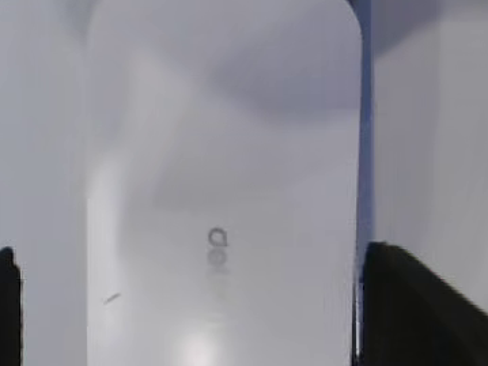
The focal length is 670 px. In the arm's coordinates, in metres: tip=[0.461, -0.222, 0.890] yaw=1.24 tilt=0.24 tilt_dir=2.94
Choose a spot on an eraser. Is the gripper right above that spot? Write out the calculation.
Eraser: pixel (224, 230)
Going straight down, the gripper lands at: (188, 238)
Error right in the picture ≈ 0.009 m
Error up in the picture ≈ 0.002 m
Picture right, in the arm's axes = (cos(yaw), sin(yaw)) = (cos(1.24), sin(1.24)) = (0.325, 0.946)
Picture up, in the arm's axes = (-sin(yaw), cos(yaw)) = (-0.946, 0.325)
Move = error right * picture right + error up * picture up = 0.009 * (0.325, 0.946) + 0.002 * (-0.946, 0.325) = (0.001, 0.009) m
Target = tip + move = (0.461, -0.222) + (0.001, 0.009) = (0.462, -0.213) m
Length of the move = sqrt(0.001^2 + 0.009^2) = 0.009 m
Lined up (within 0.02 m)? 0.009 < 0.02, so yes
